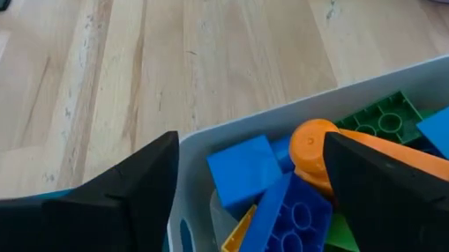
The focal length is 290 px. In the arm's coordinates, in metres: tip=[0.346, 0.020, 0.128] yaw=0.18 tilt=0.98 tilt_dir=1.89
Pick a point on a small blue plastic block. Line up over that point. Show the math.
Small blue plastic block: pixel (288, 228)
Spot straight below the gripper: (265, 185)
Error right in the image: about 0.010 m
Error up in the image: about -0.023 m
Image right, in the arm's axes = (cos(yaw), sin(yaw)) = (cos(0.18), sin(0.18)) = (0.984, 0.179)
Image up, in the arm's axes = (-sin(yaw), cos(yaw)) = (-0.179, 0.984)
Move = error right * image right + error up * image up = 0.010 * (0.984, 0.179) + (-0.023) * (-0.179, 0.984) = (0.014, -0.021) m
New position = tip + move = (0.346, 0.020) + (0.014, -0.021) = (0.360, -0.001) m
Length of the move = sqrt(0.014^2 + (-0.021)^2) = 0.025 m
Already lined up (within 0.02 m)? 0.025 >= 0.02, so no
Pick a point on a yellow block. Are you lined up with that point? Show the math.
Yellow block: pixel (235, 238)
Spot straight below the gripper: (265, 185)
Error right in the image: about -0.018 m
Error up in the image: about -0.024 m
Image right, in the arm's axes = (cos(yaw), sin(yaw)) = (cos(0.18), sin(0.18)) = (0.984, 0.179)
Image up, in the arm's axes = (-sin(yaw), cos(yaw)) = (-0.179, 0.984)
Move = error right * image right + error up * image up = -0.018 * (0.984, 0.179) + (-0.024) * (-0.179, 0.984) = (-0.013, -0.027) m
New position = tip + move = (0.346, 0.020) + (-0.013, -0.027) = (0.333, -0.007) m
Length of the move = sqrt((-0.013)^2 + (-0.027)^2) = 0.030 m
Lined up (within 0.02 m)? 0.030 >= 0.02, so no
